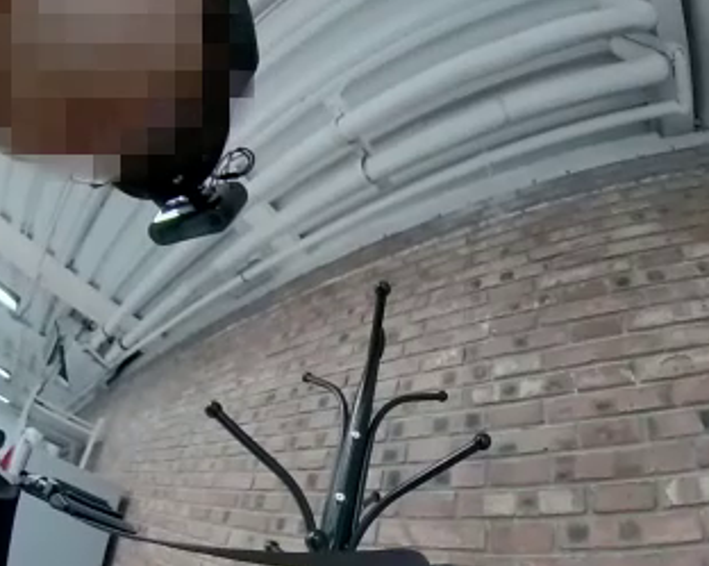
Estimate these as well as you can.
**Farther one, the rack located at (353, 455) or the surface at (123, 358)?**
The surface at (123, 358)

